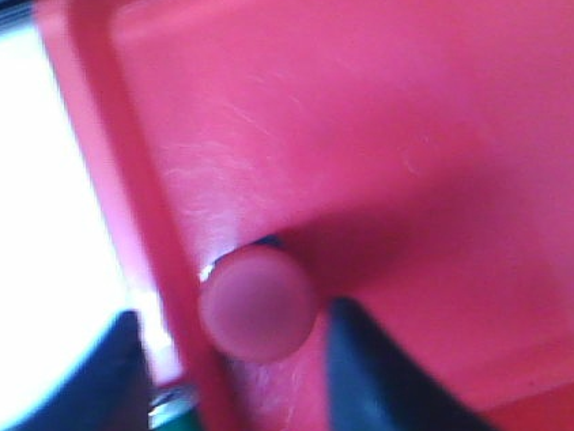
pixel (x=155, y=136) z-depth (inches):
11.3
measured depth of pixel (x=120, y=84) (inches):
11.0
direct distance pixel (x=278, y=157)–pixel (x=331, y=388) (inches):
7.5
distance from pixel (x=120, y=84) to pixel (x=497, y=363) (inches):
7.8
depth to pixel (x=331, y=388) (inches):
4.3
